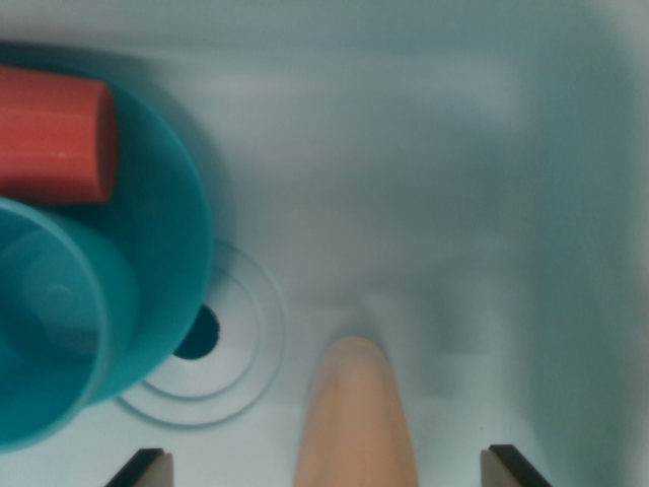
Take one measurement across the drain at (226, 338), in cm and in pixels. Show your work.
True size ≈ 5.3 cm
Opposite edges: (175, 423), (266, 275)
Size in pixels = √((266 − 175)² + (423 − 275)²) = 174 px
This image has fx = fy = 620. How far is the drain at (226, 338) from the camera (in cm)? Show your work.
Depth = focal length × true size ÷ size in pixels = 620 × 5.3 ÷ 174 = 18.9 cm
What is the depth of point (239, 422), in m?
0.189
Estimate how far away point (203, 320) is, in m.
0.186
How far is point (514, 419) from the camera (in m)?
0.183
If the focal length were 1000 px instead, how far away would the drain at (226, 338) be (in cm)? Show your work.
Depth = focal length × true size ÷ size in pixels = 1000 × 5.3 ÷ 174 = 30.5 cm
